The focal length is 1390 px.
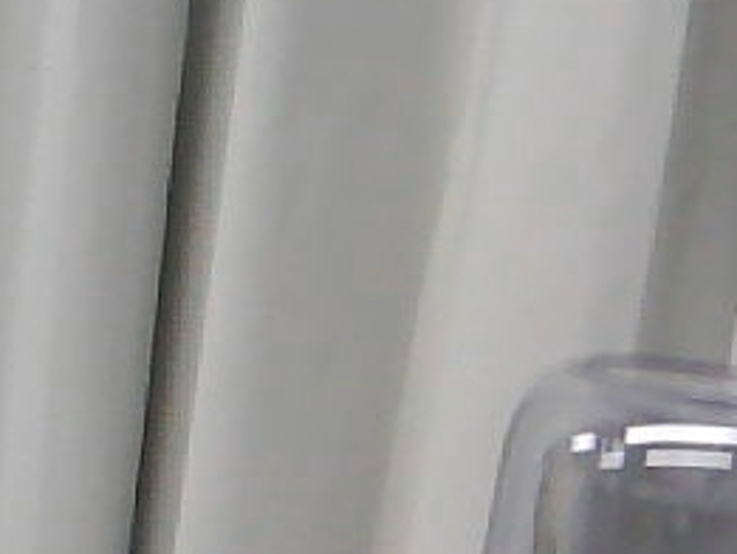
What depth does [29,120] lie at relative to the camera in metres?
0.737

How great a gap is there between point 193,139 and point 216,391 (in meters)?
0.132

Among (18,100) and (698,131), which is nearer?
(698,131)

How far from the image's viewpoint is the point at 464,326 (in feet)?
2.224

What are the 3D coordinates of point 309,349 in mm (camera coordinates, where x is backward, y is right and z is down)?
(-700, -30, 36)

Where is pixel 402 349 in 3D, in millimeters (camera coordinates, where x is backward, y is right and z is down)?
(-710, 17, 37)

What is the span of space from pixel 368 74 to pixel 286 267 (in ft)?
0.335

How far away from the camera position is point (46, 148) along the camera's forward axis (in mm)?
713

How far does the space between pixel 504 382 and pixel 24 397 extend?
24.5cm

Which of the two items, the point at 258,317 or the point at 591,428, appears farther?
the point at 258,317

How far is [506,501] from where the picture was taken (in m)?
0.577

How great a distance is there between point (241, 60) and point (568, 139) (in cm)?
16.2

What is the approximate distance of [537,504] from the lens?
566 mm

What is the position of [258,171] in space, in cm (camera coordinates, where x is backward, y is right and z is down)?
(-68.8, -5.3, -5.1)

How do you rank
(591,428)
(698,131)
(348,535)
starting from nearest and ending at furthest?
1. (591,428)
2. (698,131)
3. (348,535)

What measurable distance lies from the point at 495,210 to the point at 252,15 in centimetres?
14.8

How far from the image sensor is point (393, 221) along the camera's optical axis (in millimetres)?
708

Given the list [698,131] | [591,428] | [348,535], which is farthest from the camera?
[348,535]

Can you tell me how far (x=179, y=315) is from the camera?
0.729 meters

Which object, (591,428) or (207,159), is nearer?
(591,428)

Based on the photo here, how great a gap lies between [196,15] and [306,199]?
4.46 inches

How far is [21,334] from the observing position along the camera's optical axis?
0.726m

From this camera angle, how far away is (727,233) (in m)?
0.670
